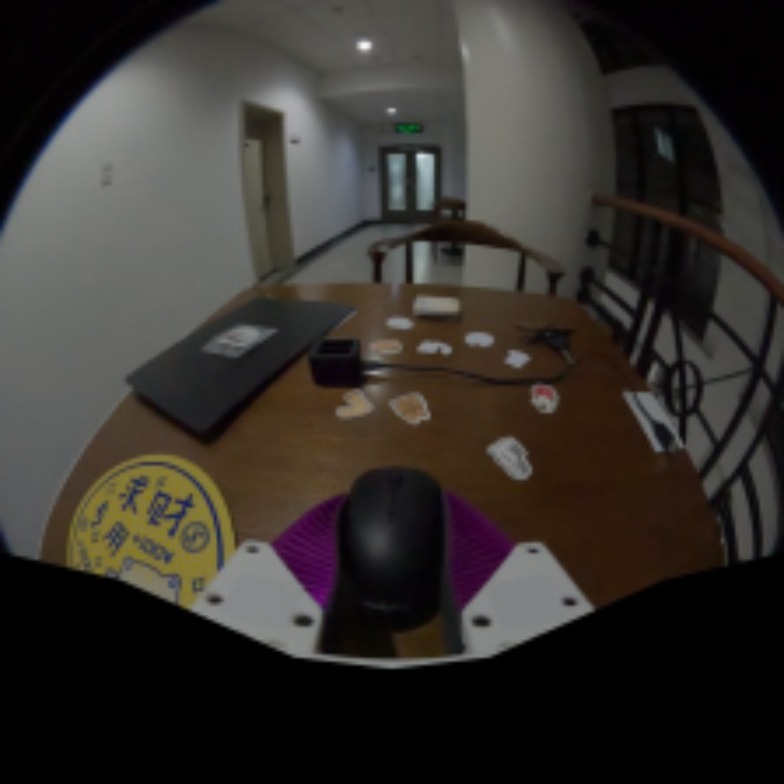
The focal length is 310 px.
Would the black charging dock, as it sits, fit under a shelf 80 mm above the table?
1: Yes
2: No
1
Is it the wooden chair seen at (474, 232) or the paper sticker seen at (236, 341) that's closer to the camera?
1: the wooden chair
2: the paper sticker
2
